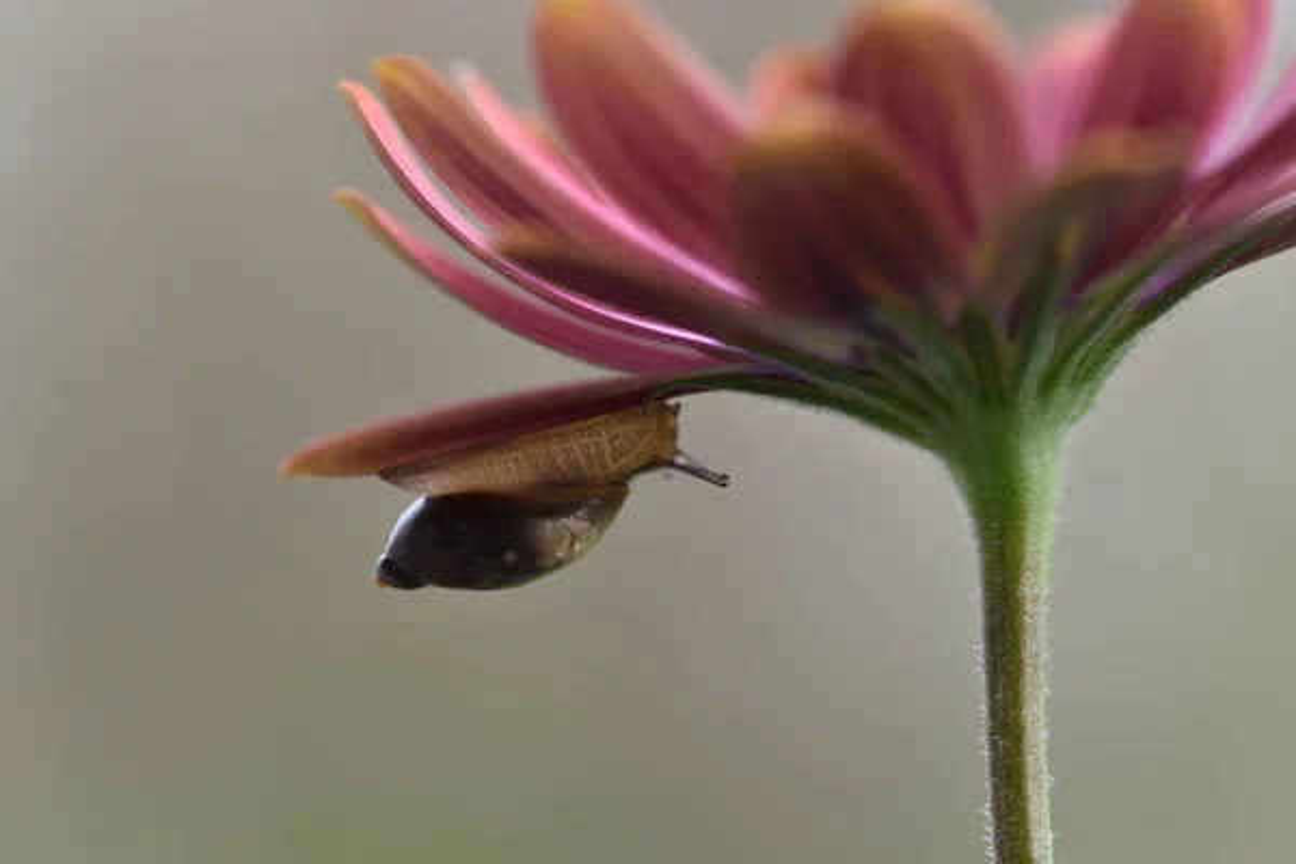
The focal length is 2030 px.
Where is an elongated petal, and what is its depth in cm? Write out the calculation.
Position in the image: (465, 428)
Endpoints: (279, 467), (694, 389)
Span in the image = √((694 - 279)² + (467 - 389)²) = 422 px
Physical span ≈ 1.8 cm
Depth = focal length · physical span / span in the image = 2030 · 1.8 / 422 = 8.7 cm
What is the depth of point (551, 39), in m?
0.069
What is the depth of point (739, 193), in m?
0.067
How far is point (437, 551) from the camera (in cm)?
8.8
